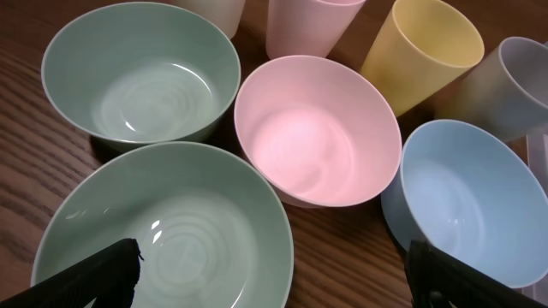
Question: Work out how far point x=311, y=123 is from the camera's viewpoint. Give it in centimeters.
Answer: around 24.6 cm

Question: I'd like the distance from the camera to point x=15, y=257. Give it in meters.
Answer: around 0.159 m

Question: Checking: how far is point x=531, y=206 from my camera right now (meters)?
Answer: around 0.205 m

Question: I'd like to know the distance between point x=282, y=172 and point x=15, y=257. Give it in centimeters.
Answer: around 17.3 cm

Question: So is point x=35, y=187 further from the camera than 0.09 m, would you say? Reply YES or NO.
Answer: YES

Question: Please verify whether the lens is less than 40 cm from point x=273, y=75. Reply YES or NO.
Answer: YES

